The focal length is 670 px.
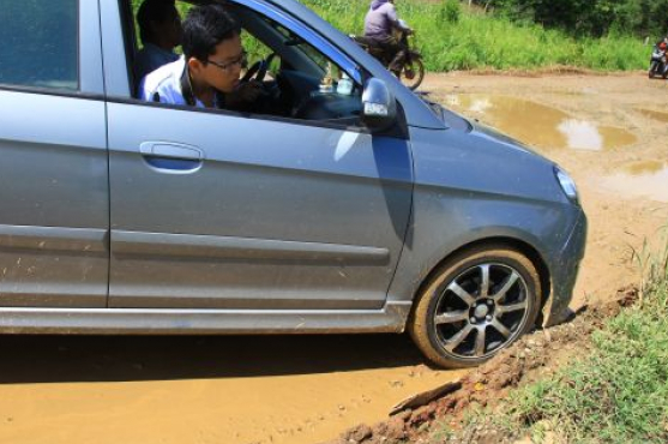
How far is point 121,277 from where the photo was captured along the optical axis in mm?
2879

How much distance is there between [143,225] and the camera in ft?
9.17

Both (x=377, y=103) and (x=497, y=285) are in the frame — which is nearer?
(x=377, y=103)

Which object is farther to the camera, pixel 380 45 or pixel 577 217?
pixel 380 45

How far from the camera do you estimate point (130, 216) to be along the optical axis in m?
2.77

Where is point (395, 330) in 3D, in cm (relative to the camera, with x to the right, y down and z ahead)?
(30, 54, 339)

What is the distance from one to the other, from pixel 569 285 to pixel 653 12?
132 feet

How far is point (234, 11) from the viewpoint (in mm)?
3135

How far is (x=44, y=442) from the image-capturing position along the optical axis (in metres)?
2.76

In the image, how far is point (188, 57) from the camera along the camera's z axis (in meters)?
2.97

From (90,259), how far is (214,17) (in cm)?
118

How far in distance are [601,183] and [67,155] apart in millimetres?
6147

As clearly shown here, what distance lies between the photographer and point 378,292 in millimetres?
3258

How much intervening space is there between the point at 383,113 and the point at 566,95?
12192 millimetres

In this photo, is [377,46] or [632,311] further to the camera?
[377,46]

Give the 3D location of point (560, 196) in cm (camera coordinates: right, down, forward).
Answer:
(115, -13, 349)

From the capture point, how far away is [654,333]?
11.5 ft

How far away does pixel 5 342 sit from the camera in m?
3.42

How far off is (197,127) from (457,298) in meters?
1.57

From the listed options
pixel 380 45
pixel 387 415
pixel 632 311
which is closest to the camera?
pixel 387 415

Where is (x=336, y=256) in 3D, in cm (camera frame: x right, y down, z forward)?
(1, 16, 310)

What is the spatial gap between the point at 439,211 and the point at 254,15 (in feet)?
4.06

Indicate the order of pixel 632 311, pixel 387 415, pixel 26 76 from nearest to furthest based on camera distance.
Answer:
pixel 26 76 → pixel 387 415 → pixel 632 311
